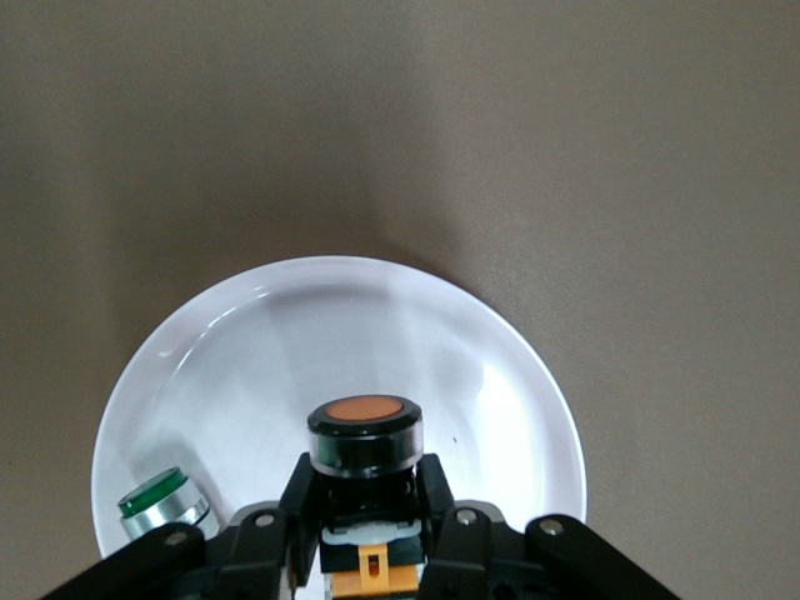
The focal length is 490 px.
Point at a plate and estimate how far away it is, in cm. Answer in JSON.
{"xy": [215, 396], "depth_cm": 19.0}
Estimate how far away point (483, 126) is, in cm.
18.4
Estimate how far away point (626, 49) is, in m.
0.181
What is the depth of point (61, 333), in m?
0.191
